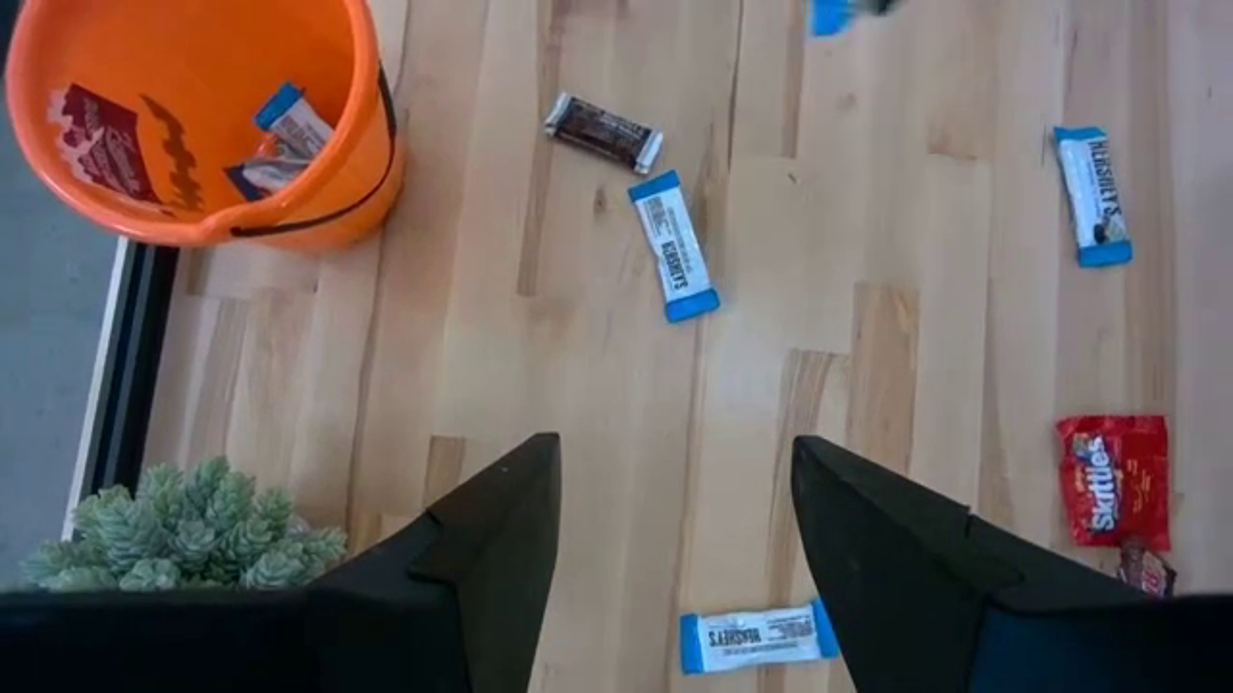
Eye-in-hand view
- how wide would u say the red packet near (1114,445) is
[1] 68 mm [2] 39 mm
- 1
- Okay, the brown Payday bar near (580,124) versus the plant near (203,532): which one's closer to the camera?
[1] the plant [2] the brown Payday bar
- 1
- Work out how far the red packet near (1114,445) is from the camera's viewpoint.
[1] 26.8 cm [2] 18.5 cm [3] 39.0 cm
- 3
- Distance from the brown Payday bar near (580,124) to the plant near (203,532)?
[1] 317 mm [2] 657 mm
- 1
